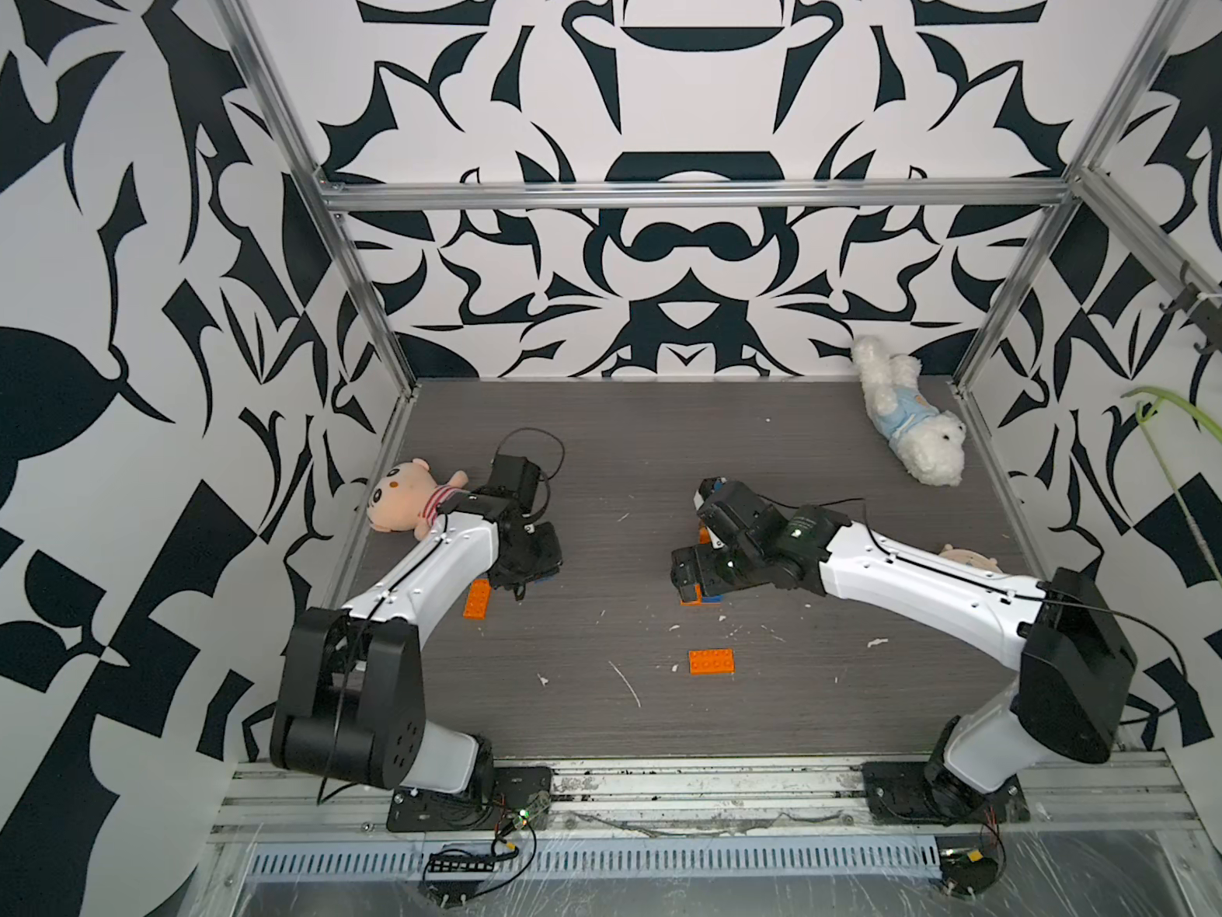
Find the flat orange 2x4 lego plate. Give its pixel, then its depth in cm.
(701, 660), 86.0 cm
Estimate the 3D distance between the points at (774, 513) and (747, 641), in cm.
32.8
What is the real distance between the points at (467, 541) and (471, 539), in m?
0.005
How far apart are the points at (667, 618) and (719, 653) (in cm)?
9.6
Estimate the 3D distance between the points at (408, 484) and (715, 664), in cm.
55.5
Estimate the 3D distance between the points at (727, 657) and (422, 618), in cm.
51.1
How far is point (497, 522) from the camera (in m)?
0.62
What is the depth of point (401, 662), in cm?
43.0
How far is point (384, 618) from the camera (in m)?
0.46
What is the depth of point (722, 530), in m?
0.65
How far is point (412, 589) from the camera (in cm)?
50.1
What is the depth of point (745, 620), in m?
0.91
